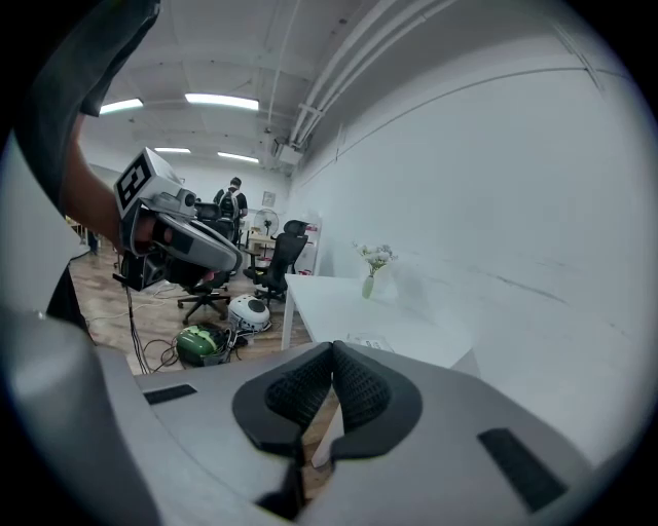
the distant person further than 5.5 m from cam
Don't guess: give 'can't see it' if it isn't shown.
No.
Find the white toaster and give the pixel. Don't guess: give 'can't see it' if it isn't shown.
can't see it
